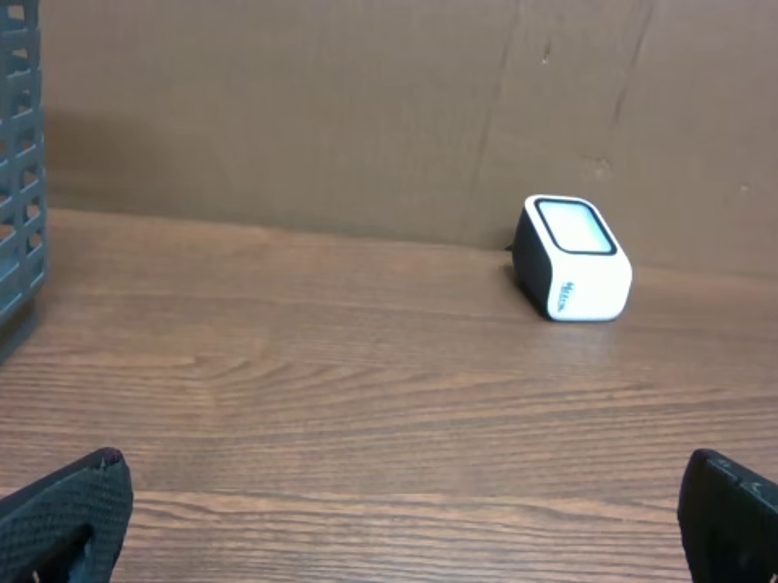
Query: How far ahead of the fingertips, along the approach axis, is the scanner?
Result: About 39.4 cm.
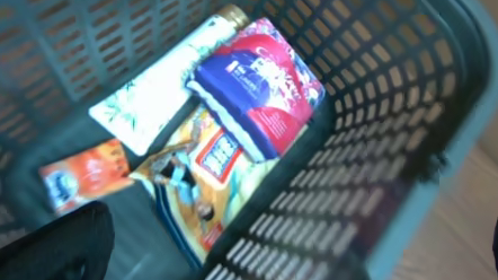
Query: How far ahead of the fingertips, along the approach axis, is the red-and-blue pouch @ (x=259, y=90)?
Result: About 28.4 cm.
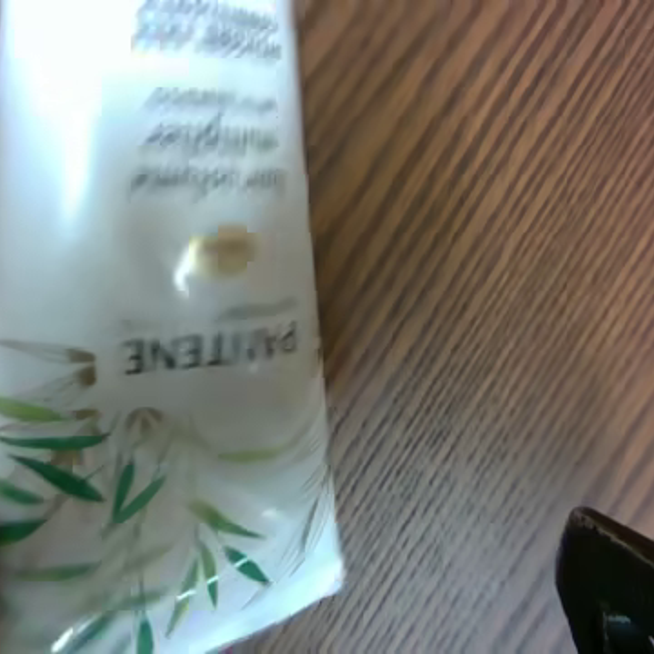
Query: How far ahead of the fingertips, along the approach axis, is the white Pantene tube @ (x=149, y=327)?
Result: About 1.7 cm.
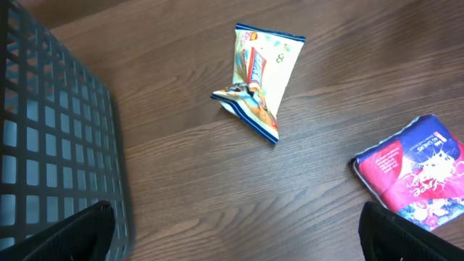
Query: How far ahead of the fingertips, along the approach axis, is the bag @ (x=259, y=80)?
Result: About 32.3 cm.
